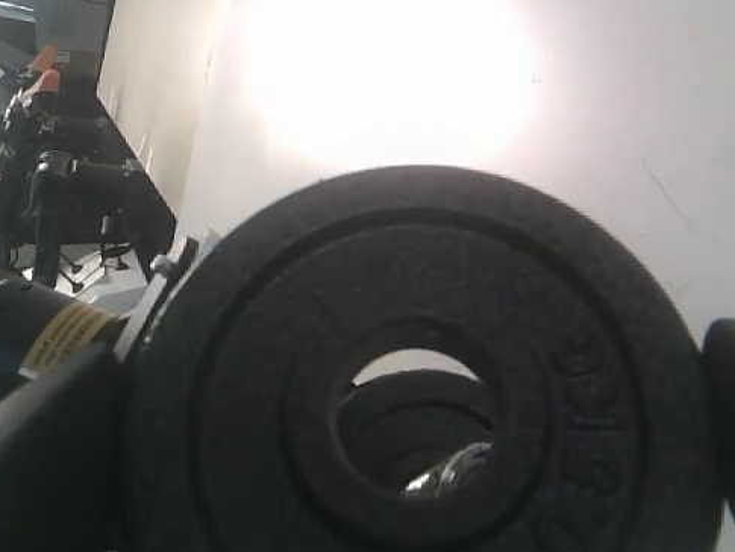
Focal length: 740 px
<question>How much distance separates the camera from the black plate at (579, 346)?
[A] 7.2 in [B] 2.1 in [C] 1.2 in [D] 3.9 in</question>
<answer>[D]</answer>
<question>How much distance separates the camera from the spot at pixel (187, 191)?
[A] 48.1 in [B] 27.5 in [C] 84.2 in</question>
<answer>[A]</answer>
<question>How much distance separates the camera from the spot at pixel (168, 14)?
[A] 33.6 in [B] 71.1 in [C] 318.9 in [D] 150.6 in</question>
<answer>[B]</answer>
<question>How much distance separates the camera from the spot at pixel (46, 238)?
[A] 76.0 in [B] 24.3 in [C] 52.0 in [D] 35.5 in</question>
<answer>[A]</answer>
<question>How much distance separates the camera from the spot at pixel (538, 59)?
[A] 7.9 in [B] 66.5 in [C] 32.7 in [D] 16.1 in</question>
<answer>[D]</answer>
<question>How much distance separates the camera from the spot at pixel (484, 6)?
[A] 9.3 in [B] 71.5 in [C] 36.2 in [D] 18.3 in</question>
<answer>[D]</answer>
